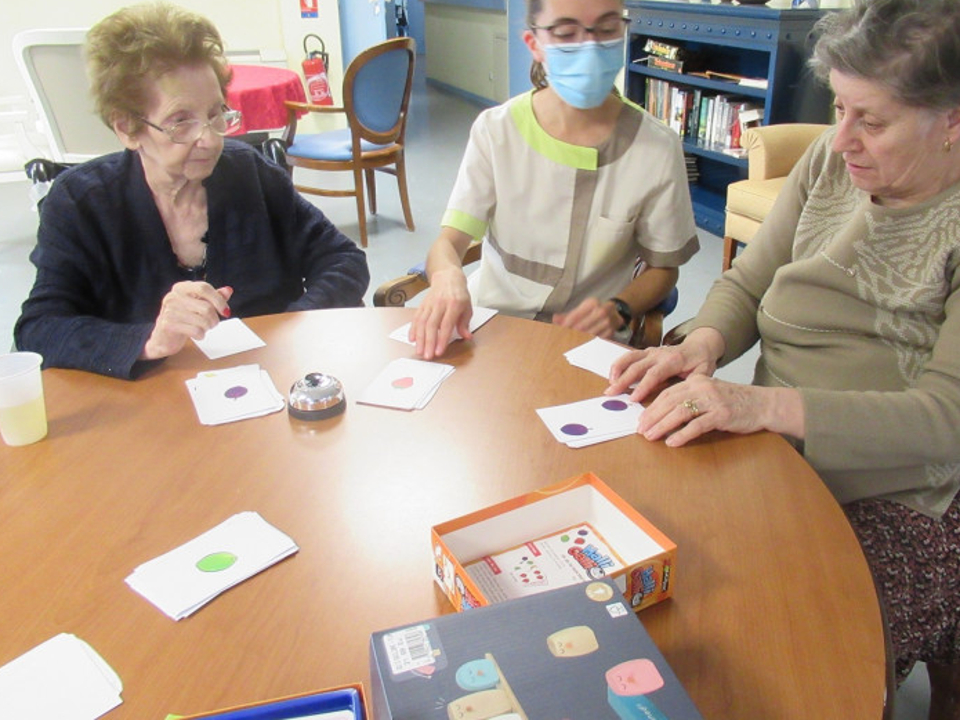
Work out how long the eyeglasses at 199,126 is. Answer in m. Number only. -> 0.15
distance from camera to the blue surgical mask at 584,71? Answer in m. Number only. -> 1.63
Which of the white card with purple dot at 591,420 and the eyeglasses at 199,126 is at the greater distance from the camera? -> eyeglasses
Please give distance of the white card with purple dot at 591,420 from the blue surgical mask at 584,71. Answer in m. Number only. -> 0.65
